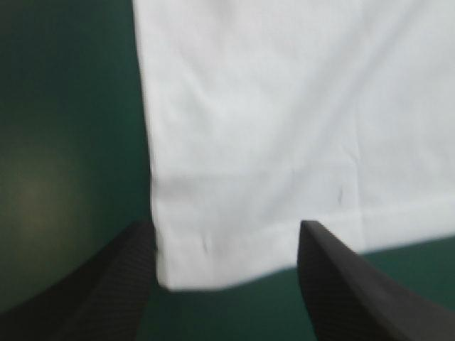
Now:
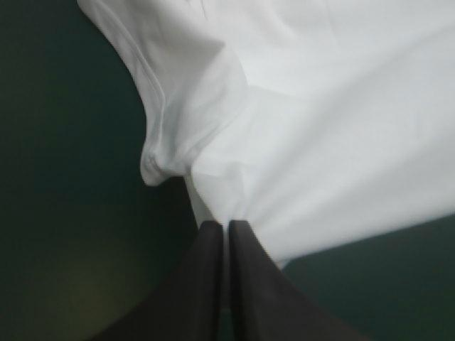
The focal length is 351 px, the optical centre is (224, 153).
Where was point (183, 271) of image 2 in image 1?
on the gripper
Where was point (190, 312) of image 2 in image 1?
on the gripper
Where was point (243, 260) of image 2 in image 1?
on the gripper
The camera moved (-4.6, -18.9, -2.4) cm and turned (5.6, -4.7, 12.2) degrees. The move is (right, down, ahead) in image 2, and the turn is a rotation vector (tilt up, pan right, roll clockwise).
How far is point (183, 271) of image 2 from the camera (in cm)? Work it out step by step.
In image 1: it moves with the camera, so can't triangulate
Depth by eye ≈ 8.4 cm
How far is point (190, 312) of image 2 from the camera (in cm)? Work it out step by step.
In image 1: it moves with the camera, so can't triangulate
Depth by eye ≈ 6.7 cm
